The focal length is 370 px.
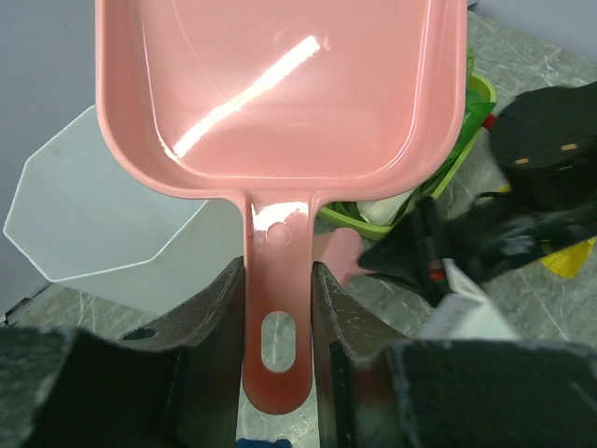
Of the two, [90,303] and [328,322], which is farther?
[90,303]

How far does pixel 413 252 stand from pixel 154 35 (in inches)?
9.71

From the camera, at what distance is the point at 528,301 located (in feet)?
1.601

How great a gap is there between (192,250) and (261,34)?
208 mm

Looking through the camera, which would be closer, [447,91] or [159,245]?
[447,91]

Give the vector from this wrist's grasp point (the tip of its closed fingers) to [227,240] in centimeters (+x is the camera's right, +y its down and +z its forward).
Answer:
(-6.3, -0.4, 21.2)

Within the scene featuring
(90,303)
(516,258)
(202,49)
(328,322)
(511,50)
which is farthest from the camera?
(511,50)

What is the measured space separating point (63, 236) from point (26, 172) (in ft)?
0.237

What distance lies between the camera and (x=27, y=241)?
326 millimetres

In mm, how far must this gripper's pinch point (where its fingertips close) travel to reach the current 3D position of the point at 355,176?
54

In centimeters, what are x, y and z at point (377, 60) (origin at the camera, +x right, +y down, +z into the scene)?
(3.5, -7.2, 15.8)

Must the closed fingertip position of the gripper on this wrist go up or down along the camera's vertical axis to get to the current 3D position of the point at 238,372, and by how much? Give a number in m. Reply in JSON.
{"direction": "down", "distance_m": 0.028}

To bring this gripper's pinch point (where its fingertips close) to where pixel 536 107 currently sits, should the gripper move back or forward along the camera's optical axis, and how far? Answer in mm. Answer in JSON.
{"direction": "forward", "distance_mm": 63}

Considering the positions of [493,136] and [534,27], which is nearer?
[493,136]

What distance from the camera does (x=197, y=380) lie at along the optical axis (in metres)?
0.066

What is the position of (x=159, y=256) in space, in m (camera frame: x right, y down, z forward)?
(-0.109, 0.024, 0.287)

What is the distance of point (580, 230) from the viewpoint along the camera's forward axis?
0.798 feet

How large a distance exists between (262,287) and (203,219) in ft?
0.614

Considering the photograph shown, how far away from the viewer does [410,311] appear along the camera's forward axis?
50.9 centimetres

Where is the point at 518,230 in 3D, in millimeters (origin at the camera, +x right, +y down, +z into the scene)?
(157, 3, 257)

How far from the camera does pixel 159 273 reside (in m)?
0.310

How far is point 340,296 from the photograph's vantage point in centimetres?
10.4

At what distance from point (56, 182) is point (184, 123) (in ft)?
1.006

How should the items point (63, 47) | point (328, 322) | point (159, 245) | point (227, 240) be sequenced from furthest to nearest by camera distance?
point (159, 245) > point (63, 47) > point (227, 240) > point (328, 322)

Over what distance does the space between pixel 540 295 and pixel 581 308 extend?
4.8 centimetres

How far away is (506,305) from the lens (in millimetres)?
490

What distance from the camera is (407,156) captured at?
0.159 meters
